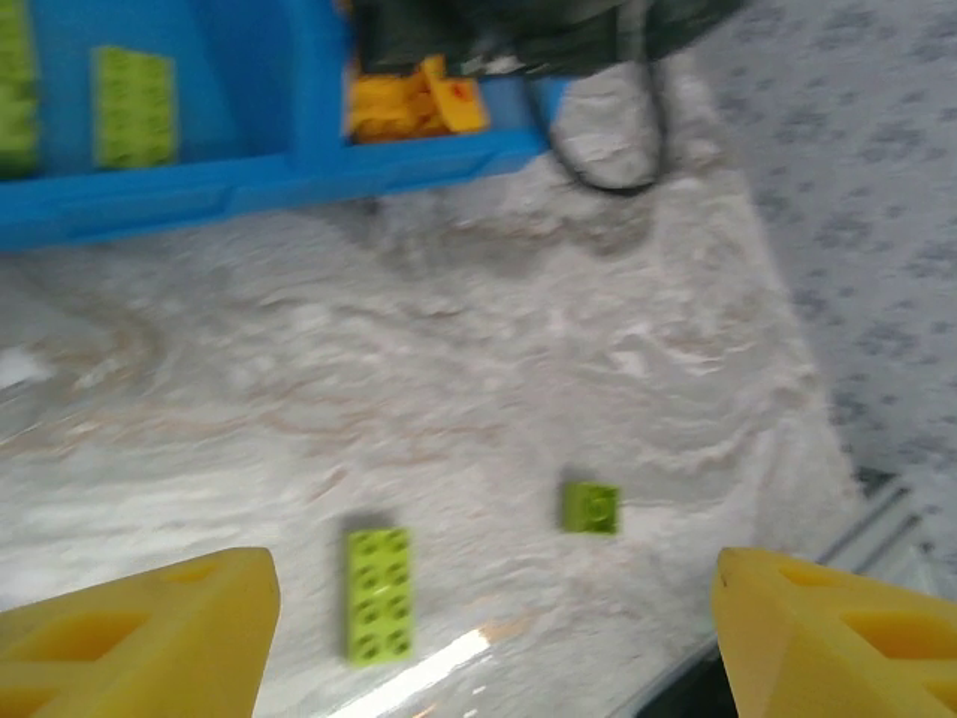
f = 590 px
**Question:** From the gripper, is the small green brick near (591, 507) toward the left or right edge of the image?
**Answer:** right

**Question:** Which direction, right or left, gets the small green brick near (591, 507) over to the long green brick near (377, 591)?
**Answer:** left

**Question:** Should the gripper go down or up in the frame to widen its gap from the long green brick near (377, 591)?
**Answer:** up

